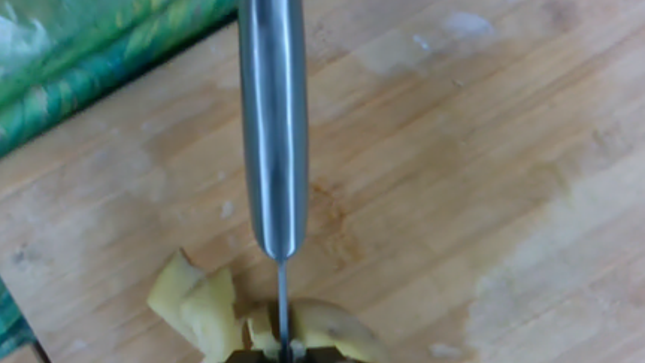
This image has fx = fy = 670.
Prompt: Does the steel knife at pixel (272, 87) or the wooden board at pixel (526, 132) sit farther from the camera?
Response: wooden board

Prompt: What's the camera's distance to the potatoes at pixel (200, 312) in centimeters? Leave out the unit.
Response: 27.1

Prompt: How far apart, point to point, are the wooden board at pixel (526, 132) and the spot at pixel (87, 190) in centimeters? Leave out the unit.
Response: 19.0

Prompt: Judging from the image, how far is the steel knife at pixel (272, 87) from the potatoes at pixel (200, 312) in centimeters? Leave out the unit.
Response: 14.2

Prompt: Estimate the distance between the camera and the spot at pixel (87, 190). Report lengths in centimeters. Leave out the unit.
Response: 28.6

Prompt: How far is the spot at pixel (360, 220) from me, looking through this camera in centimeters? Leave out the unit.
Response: 29.1

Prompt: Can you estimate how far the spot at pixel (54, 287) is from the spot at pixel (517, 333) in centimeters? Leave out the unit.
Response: 19.9

